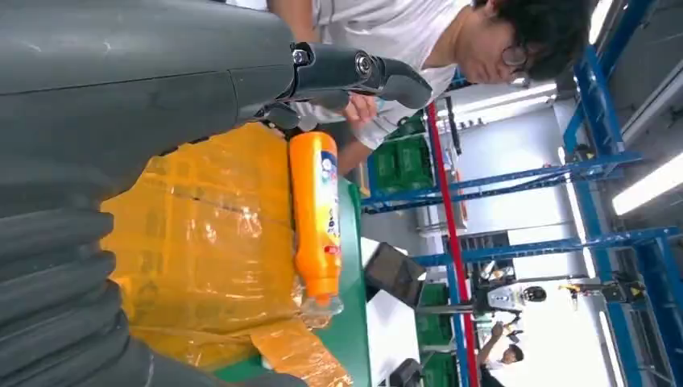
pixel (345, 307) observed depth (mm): 728
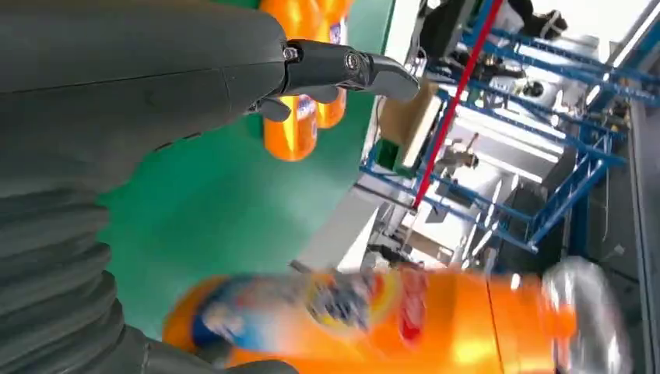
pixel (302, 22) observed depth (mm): 388
